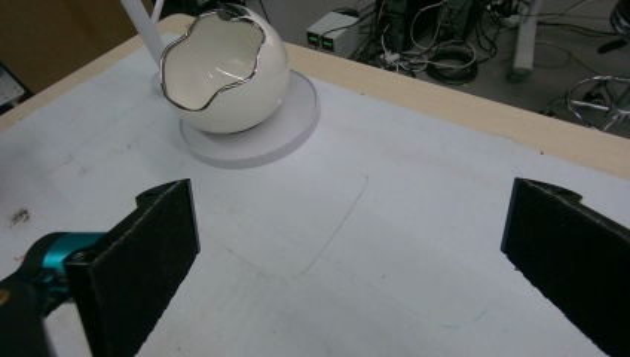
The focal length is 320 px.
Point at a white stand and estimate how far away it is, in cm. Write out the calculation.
Pixel: (290, 127)
Edges: (194, 156), (319, 101)
Apparent size = sqrt((319 - 194)**2 + (156 - 101)**2) = 137 px
True size ~ 15.4 cm
Distance = focal length * true size / apparent size = 320 * 15.4 / 137 = 36.0 cm
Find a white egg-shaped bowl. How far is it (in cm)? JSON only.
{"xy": [223, 70], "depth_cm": 38.3}
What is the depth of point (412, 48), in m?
1.565
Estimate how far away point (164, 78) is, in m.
0.337
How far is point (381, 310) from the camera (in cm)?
24.2
